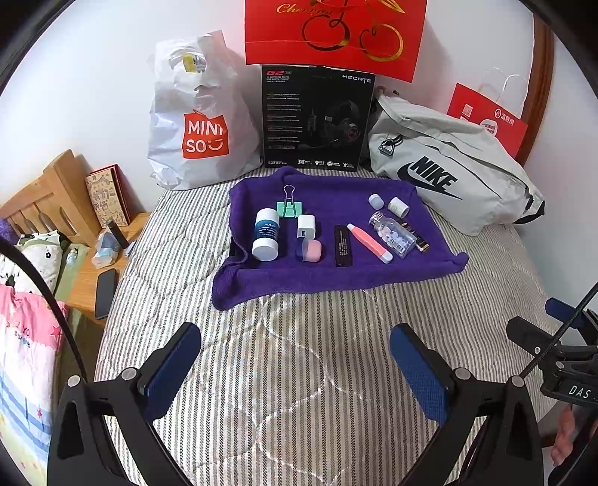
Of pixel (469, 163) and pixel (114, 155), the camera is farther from pixel (114, 155).
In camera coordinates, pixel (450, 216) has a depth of 38.3 cm.
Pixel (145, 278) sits 30.7 cm from the camera.
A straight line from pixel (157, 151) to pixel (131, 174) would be 31.6 cm long.
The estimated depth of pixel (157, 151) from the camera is 35.9 cm.
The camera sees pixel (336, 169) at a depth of 48.6 cm.
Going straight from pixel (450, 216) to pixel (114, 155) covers 90.9 cm.
